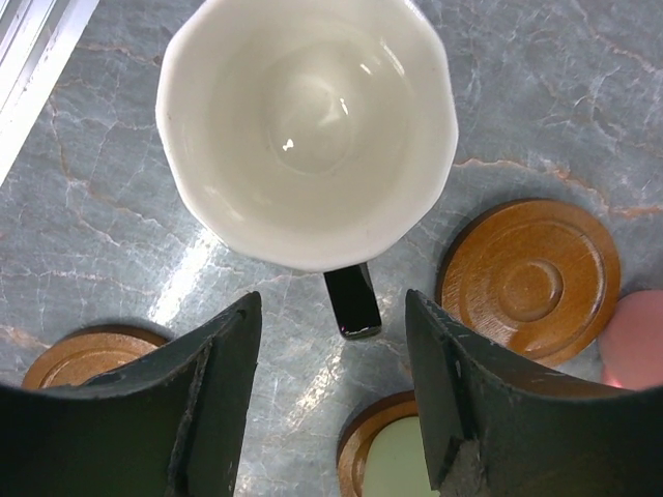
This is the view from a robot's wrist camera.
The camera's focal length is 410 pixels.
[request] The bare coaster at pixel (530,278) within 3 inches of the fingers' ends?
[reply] No.
